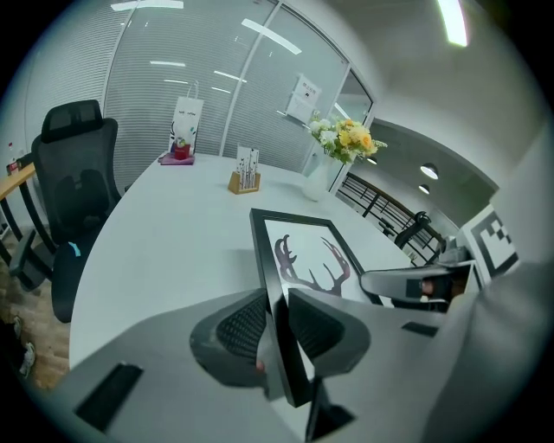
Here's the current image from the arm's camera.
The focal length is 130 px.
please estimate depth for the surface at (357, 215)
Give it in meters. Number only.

0.658

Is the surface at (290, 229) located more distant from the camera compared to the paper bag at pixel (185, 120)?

no

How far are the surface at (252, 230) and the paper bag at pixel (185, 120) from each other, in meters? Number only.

0.637

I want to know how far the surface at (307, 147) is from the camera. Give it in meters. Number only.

1.421

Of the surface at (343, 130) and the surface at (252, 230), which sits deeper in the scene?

surface at (343, 130)

